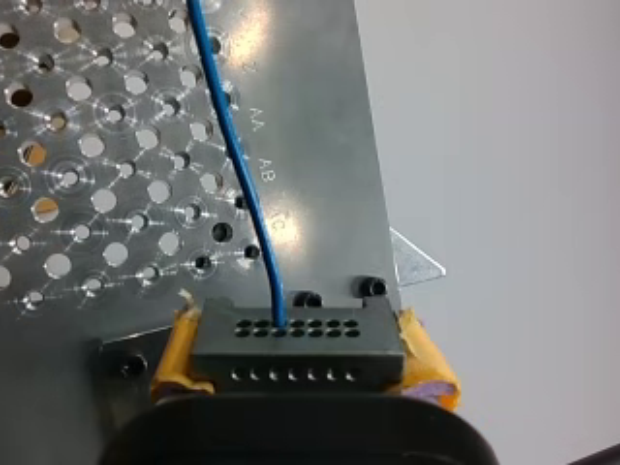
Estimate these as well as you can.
In this picture, how far from the camera is point (0, 409)?
[1] 5 inches
[2] 17 inches
[3] 8 inches
[4] 11 inches
3
What distance is point (568, 309) from the camera at?
[1] 26 inches
[2] 13 inches
[3] 49 inches
[4] 95 inches
2
camera to point (473, 161) distance pls
[1] 20 inches
[2] 55 inches
[3] 34 inches
[4] 12 inches
4
Between point (547, 316) and point (16, 384), which is nearer the lens?
[1] point (16, 384)
[2] point (547, 316)
1
